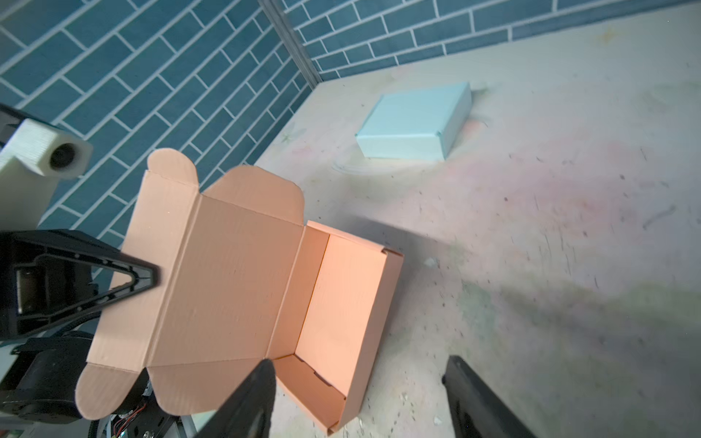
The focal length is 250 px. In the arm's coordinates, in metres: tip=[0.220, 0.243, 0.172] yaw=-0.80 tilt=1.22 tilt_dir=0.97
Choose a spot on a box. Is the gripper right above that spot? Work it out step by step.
Box: at (278, 289)
Where the gripper would land: (446, 414)
Error right in the picture ≈ -0.128 m
Error up in the picture ≈ 0.098 m
Picture right, in the arm's axes = (cos(yaw), sin(yaw)) = (cos(-0.80), sin(-0.80)) = (0.697, -0.717)
Picture up, in the arm's axes = (-sin(yaw), cos(yaw)) = (0.717, 0.697)
Move = error right * picture right + error up * picture up = -0.128 * (0.697, -0.717) + 0.098 * (0.717, 0.697) = (-0.019, 0.160) m
Goal = tip + move = (0.220, 0.243) + (-0.019, 0.160) = (0.201, 0.403) m
Distance to move = sqrt((-0.019)^2 + 0.160^2) = 0.161 m
Lined up (within 0.02 m)? 0.161 >= 0.02, so no
